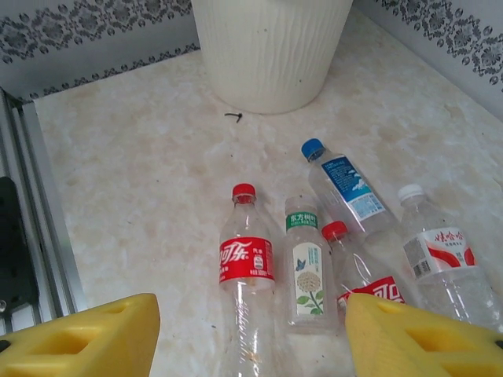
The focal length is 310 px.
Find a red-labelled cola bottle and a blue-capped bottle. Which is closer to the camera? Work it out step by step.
Red-labelled cola bottle: pixel (245, 260), depth: about 33.1 cm
Blue-capped bottle: pixel (342, 189), depth: about 39.0 cm
Depths: 33.1 < 39.0
Closer to the camera: red-labelled cola bottle
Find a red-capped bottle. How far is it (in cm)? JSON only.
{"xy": [357, 275], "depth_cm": 33.9}
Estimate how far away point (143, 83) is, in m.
0.562
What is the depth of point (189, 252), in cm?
39.8
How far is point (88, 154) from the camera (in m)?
0.476
